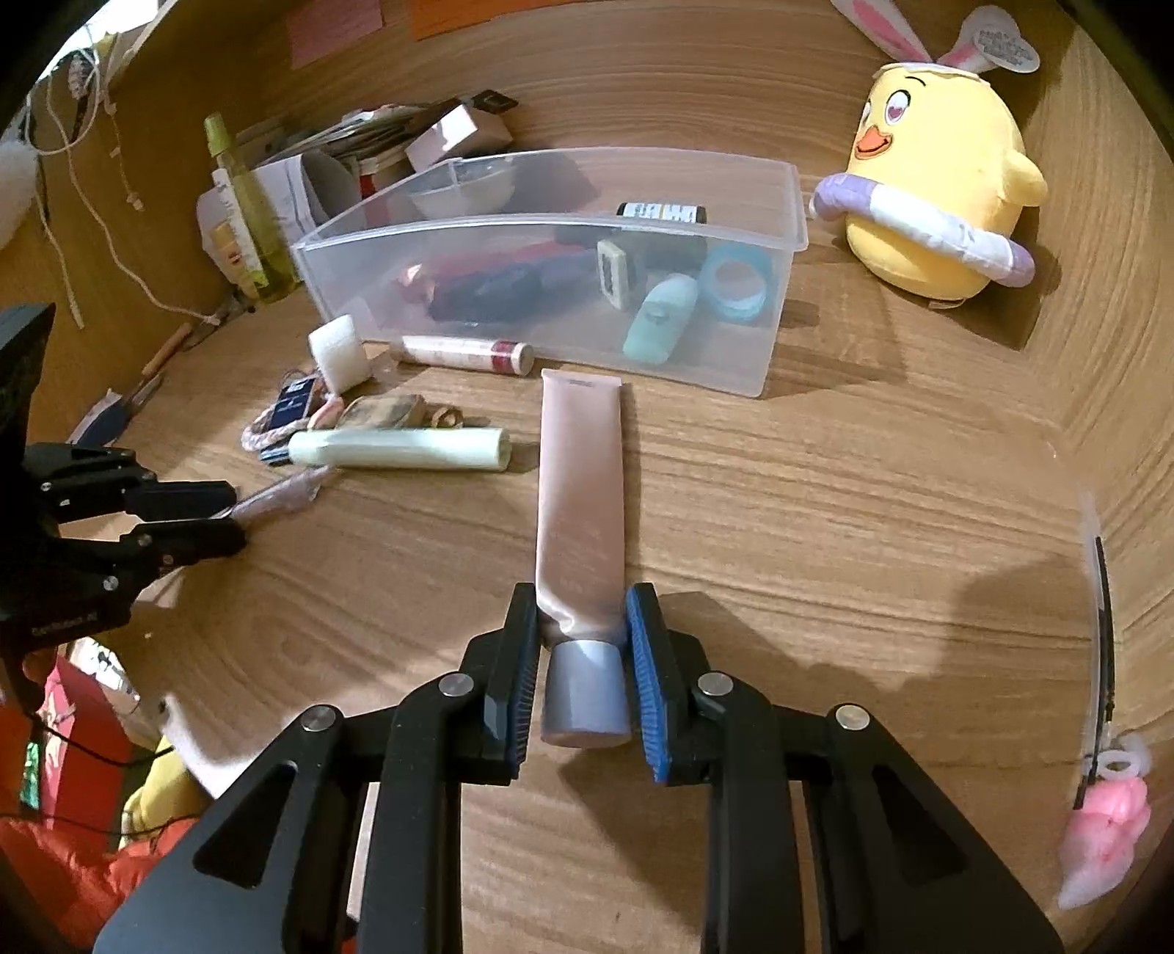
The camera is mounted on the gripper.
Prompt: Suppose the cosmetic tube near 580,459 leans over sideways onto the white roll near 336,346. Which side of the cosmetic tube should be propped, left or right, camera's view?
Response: left

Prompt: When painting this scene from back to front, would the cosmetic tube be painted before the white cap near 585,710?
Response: yes

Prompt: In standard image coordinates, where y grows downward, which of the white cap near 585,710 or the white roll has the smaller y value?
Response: the white roll

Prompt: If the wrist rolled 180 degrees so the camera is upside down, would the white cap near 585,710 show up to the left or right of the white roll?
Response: left

